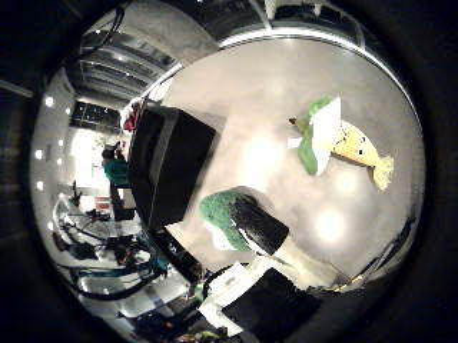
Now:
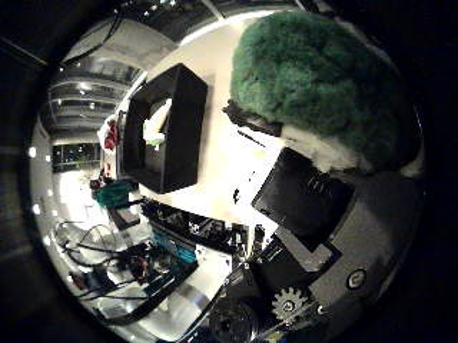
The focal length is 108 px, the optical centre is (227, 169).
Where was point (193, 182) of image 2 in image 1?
[181, 218]
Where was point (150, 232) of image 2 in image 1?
[139, 230]
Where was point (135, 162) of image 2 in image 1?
[138, 172]
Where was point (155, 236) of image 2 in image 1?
[142, 235]
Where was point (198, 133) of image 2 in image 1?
[191, 183]
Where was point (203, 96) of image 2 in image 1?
[206, 146]
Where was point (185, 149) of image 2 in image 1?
[174, 199]
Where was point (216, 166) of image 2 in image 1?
[199, 219]
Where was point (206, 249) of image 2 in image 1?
[175, 269]
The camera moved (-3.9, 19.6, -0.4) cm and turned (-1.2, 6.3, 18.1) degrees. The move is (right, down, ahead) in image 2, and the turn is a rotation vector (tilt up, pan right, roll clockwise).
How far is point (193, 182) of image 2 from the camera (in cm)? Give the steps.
Same point in image 1: (181, 218)
Lens distortion: too large to triangulate
Estimated depth ≈ 35.2 cm
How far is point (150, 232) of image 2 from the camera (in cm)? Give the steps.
Same point in image 1: (139, 230)
Lens distortion: too large to triangulate
Estimated depth ≈ 45.8 cm
